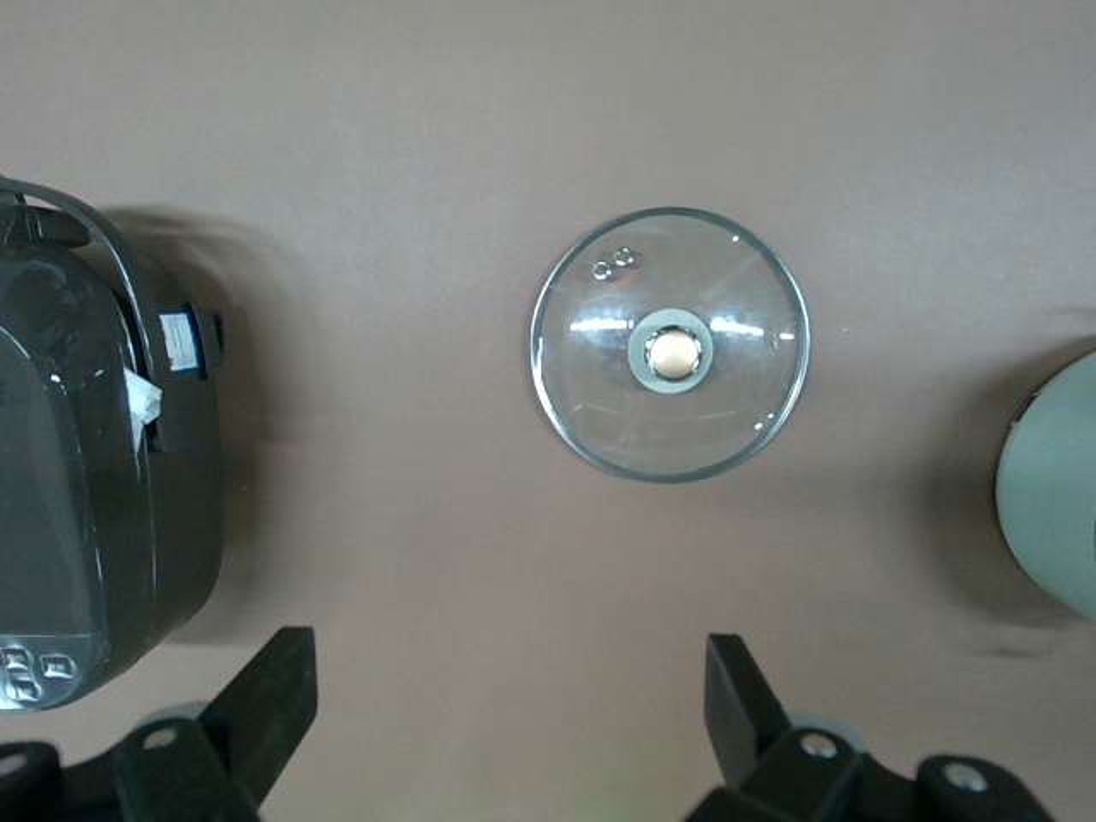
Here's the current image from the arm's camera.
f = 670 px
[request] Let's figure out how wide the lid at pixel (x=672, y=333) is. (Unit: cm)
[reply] 24.0
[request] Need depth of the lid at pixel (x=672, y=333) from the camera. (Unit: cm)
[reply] 52.9
